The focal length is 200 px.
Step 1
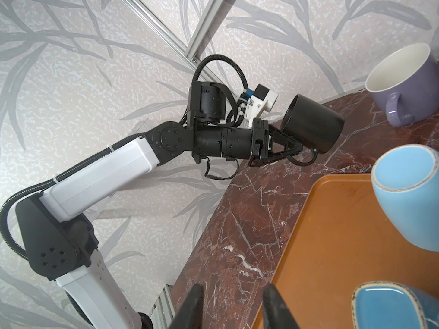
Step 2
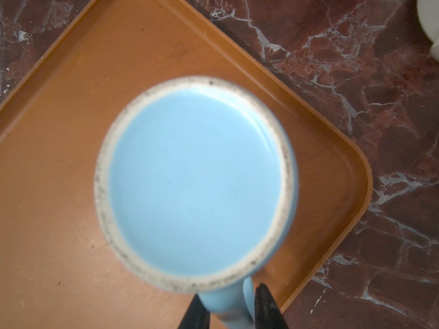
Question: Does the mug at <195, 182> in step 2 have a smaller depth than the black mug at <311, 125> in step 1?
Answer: Yes.

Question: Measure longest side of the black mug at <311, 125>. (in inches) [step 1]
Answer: 4

